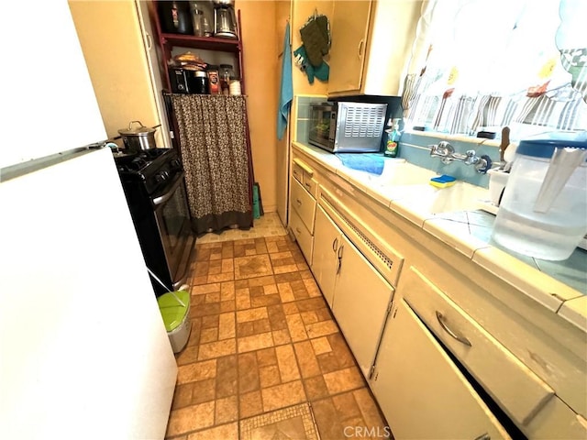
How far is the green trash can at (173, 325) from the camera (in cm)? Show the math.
Edges: (167, 292), (181, 351)
Real size ≈ 32.9 cm
Apparent size = sqrt((181 - 167)^2 + (351 - 292)^2) = 61 px
Focal length ≈ 230 px
Distance = focal length * real size / apparent size = 230 * 32.9 / 61 = 124.0 cm
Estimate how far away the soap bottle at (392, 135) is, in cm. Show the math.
Edges: (394, 118), (391, 157)
Real size ≈ 24.9 cm
Apparent size = sqrt((394 - 391)^2 + (157 - 118)^2) = 39 px
Distance = focal length * real size / apparent size = 230 * 24.9 / 39 = 146.8 cm
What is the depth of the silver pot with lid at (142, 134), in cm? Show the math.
Edges: (118, 131), (156, 131)
Real size ≈ 24.0 cm
Apparent size = 156 - 118 = 38 px
Distance = focal length * real size / apparent size = 230 * 24.0 / 38 = 145.3 cm
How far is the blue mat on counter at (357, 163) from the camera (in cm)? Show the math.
Edges: (335, 155), (385, 159)
Real size ≈ 29.4 cm
Apparent size = sqrt((385 - 335)^2 + (159 - 155)^2) = 50 px
Distance = focal length * real size / apparent size = 230 * 29.4 / 50 = 135.2 cm
